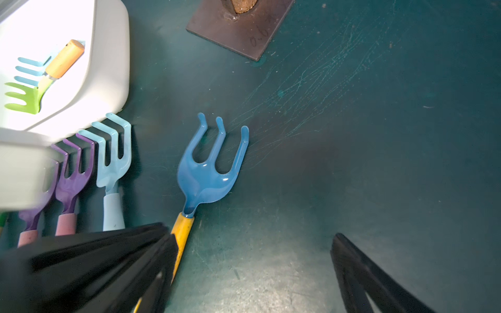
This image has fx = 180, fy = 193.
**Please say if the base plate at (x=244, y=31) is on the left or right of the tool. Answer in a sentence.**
The base plate at (x=244, y=31) is positioned to the gripper's left.

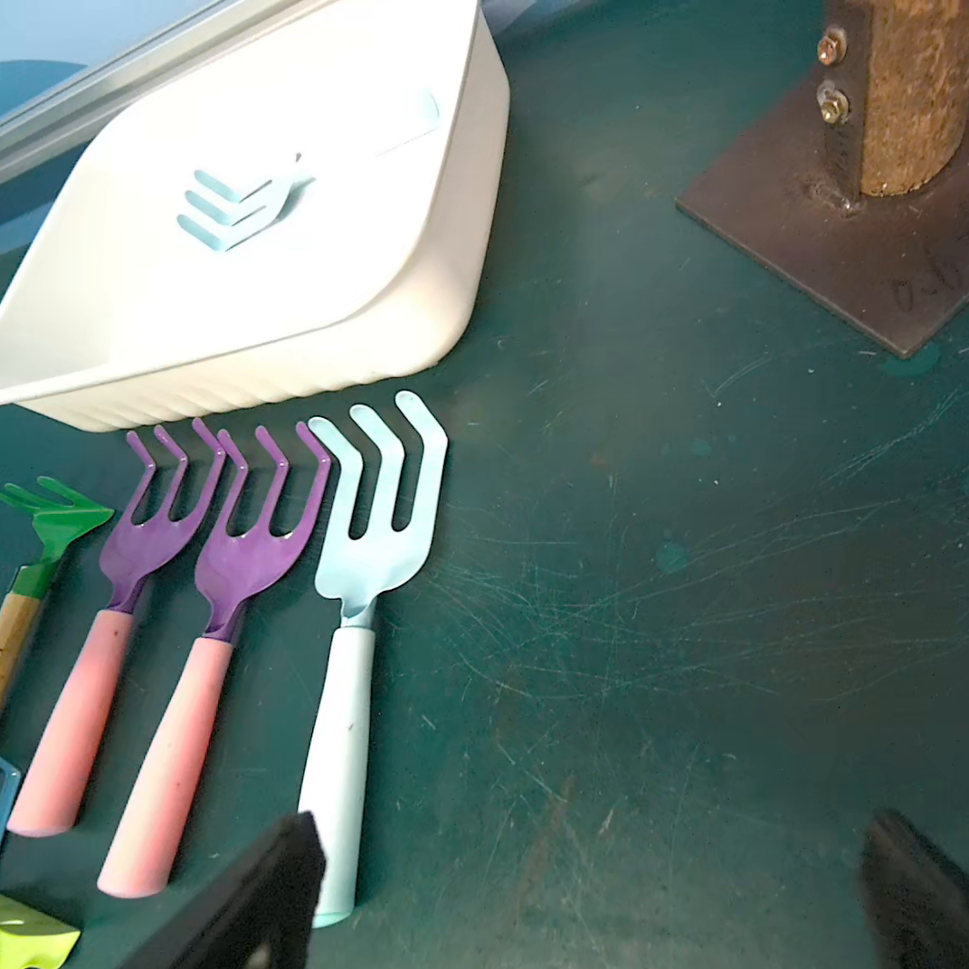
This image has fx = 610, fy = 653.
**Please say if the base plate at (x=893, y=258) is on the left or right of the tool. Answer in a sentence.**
The base plate at (x=893, y=258) is positioned to the gripper's right.

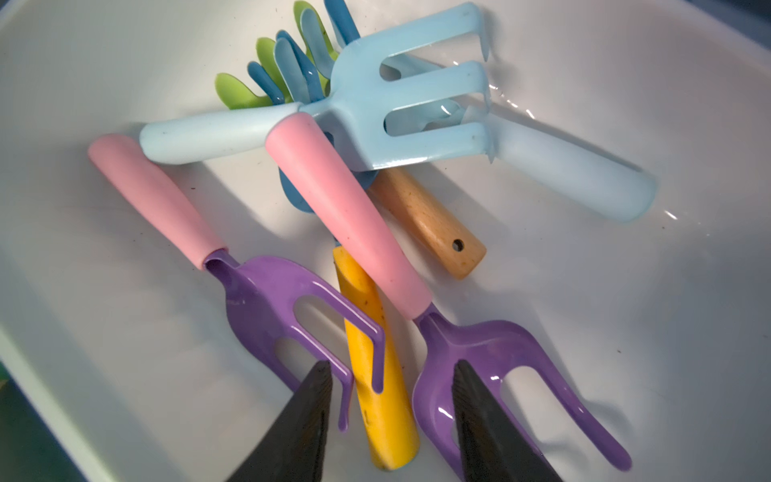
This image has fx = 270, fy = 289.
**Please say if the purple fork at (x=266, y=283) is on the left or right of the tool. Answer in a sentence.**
The purple fork at (x=266, y=283) is positioned to the gripper's left.

